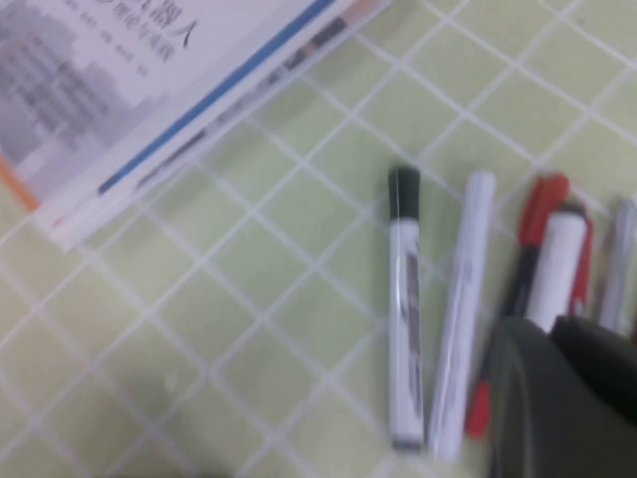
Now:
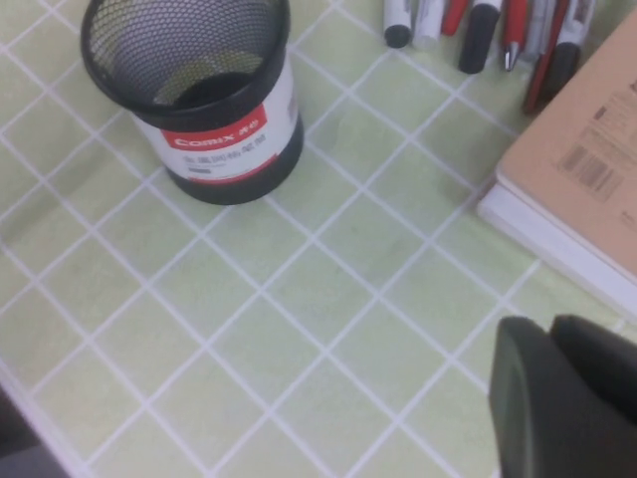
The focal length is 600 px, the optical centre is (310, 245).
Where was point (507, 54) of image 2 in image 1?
out of view
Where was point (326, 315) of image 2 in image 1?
out of view
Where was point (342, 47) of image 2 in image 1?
[338, 442]
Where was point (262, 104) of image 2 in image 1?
out of view
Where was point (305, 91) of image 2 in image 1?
out of view
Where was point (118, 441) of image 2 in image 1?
out of view
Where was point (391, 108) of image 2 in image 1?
out of view
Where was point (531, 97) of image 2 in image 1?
out of view
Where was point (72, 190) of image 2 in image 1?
out of view
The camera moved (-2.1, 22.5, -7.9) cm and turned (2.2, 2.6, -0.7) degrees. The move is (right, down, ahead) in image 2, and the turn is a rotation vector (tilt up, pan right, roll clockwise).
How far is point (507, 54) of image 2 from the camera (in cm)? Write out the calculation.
In image 1: out of view, so can't triangulate
Depth by eye ≈ 34.5 cm
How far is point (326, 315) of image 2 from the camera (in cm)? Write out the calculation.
In image 1: out of view, so can't triangulate
Depth by eye ≈ 30.9 cm
